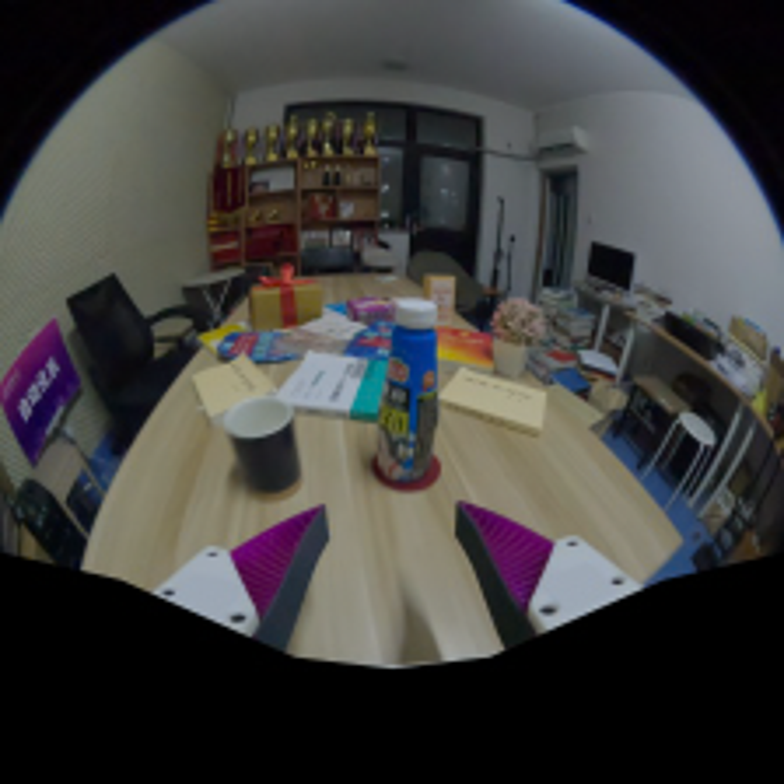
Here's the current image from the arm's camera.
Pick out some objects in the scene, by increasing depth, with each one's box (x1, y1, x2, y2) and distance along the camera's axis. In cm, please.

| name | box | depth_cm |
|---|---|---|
| blue bottle | [378, 298, 438, 483] | 33.1 |
| black cup | [224, 399, 301, 494] | 35.1 |
| dark red coaster | [371, 455, 441, 490] | 38.5 |
| beige notebook | [192, 354, 273, 420] | 51.0 |
| beige notebook | [441, 368, 546, 434] | 53.1 |
| gold gift box | [248, 284, 322, 332] | 76.0 |
| purple box | [346, 298, 396, 326] | 88.9 |
| black monitor | [588, 242, 634, 290] | 202.0 |
| black office chair | [301, 248, 354, 276] | 230.1 |
| black office chair | [406, 252, 497, 329] | 268.8 |

